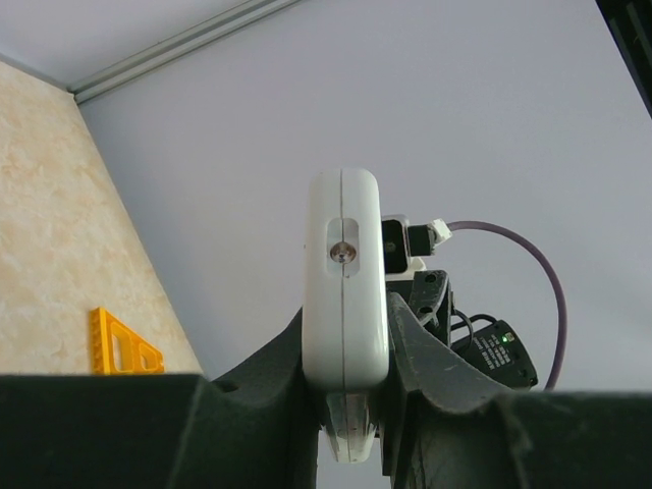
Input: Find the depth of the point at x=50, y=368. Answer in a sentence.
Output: The range from the camera to the point at x=50, y=368 is 472 mm.
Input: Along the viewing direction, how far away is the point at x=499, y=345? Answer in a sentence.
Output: The camera is separated from the point at x=499, y=345 by 327 mm.
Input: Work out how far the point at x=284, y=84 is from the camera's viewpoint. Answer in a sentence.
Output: From where the picture was taken, the point at x=284, y=84 is about 819 mm away.
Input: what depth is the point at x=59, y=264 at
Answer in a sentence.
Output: The estimated depth of the point at x=59, y=264 from the camera is 558 mm.
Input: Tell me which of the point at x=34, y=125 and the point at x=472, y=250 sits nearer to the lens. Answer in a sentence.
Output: When the point at x=34, y=125 and the point at x=472, y=250 are compared by distance to the camera, the closer is the point at x=34, y=125.
